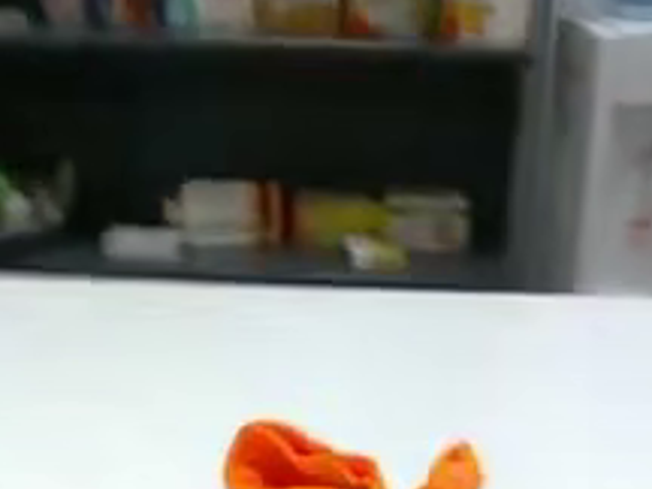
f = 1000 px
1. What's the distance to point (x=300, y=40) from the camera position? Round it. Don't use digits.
one hundred sixty centimetres
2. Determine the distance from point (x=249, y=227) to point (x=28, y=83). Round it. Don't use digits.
forty-eight centimetres
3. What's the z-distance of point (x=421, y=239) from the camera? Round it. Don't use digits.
one hundred seventy-eight centimetres
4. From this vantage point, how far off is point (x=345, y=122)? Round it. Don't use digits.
one hundred eighty-four centimetres
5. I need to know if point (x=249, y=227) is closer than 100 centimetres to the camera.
nope
